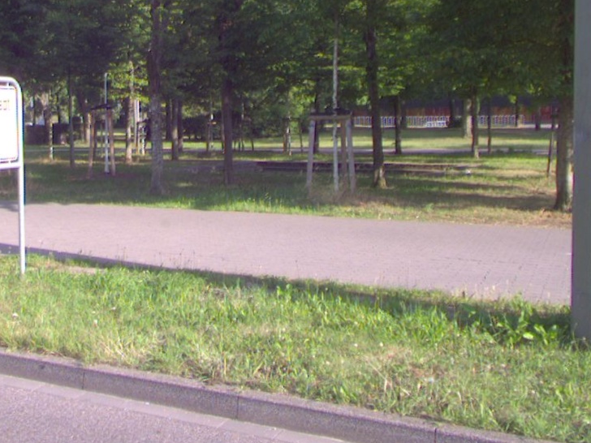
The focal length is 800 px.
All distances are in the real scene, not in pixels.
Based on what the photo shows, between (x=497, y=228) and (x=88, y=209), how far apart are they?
519 centimetres

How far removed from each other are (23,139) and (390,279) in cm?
326

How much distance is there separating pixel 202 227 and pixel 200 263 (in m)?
1.99

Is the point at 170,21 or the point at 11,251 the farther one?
the point at 170,21

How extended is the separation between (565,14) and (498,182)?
584cm

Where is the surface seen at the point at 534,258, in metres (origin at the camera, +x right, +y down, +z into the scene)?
(2.12, 0.29, 8.10)

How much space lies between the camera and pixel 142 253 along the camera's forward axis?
26.3 feet

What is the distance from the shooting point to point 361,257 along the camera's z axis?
793 centimetres

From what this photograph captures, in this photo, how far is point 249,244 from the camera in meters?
8.57

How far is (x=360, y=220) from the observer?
1024 cm

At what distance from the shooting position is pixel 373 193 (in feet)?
45.5

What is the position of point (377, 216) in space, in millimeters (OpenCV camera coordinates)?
(987, -78, 10692)

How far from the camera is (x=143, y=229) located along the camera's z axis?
929 cm

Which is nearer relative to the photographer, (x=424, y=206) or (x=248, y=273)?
(x=248, y=273)

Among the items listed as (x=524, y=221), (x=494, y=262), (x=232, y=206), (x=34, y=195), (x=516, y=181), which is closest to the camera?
(x=494, y=262)

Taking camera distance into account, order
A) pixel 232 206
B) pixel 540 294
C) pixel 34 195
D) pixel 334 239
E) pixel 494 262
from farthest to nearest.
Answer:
pixel 34 195, pixel 232 206, pixel 334 239, pixel 494 262, pixel 540 294

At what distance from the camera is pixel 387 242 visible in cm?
878

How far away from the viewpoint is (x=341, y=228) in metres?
9.55

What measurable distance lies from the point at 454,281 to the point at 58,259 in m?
3.55

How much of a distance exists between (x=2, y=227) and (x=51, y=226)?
63 cm

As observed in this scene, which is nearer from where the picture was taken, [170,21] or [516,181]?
[170,21]

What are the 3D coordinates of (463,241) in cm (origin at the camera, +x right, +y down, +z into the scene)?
(165, 17, 888)

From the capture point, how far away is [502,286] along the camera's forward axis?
6.97 m
